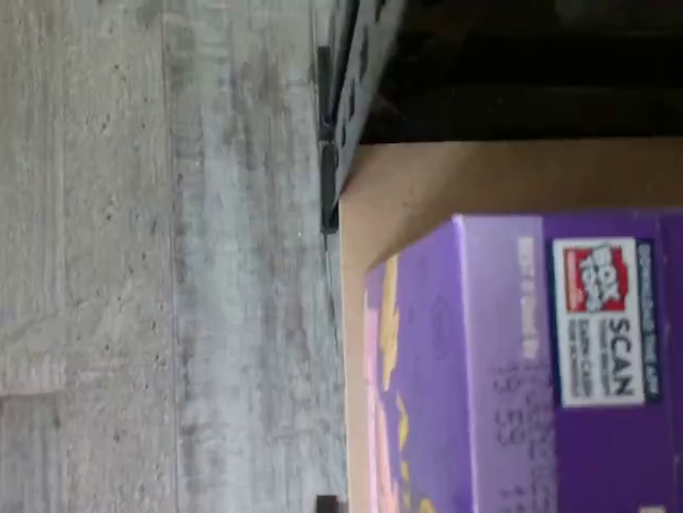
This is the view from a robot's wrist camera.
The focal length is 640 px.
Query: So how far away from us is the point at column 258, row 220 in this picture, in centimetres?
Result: 36.8 centimetres
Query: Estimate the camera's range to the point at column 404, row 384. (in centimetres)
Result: 15.2 centimetres
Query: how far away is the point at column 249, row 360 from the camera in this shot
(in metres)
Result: 0.361 metres
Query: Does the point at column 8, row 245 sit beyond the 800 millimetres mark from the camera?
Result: no
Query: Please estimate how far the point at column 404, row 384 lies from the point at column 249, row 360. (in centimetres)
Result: 22.2 centimetres
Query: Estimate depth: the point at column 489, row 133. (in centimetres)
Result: 29.5 centimetres
